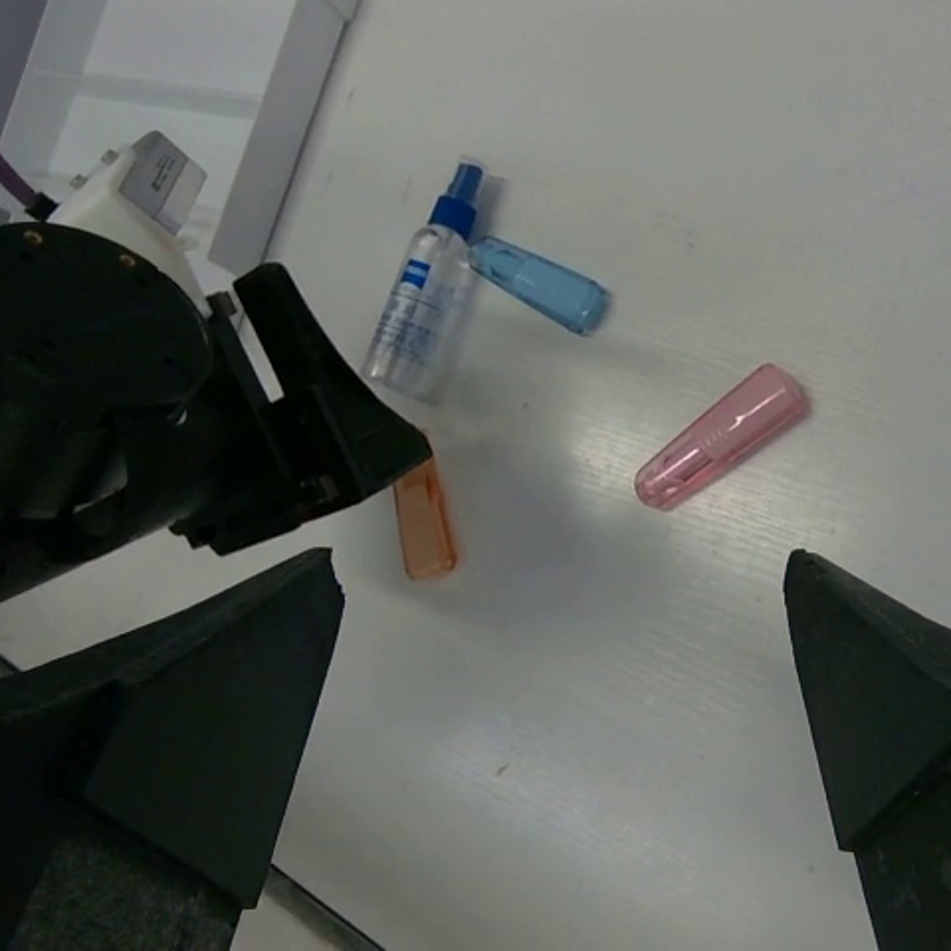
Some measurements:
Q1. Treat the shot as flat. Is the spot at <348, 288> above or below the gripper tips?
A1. above

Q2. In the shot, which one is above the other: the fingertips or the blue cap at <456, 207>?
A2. the blue cap at <456, 207>

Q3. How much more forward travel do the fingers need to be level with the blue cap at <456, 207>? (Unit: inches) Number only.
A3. 11.3

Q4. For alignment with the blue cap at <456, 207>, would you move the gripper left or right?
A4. left

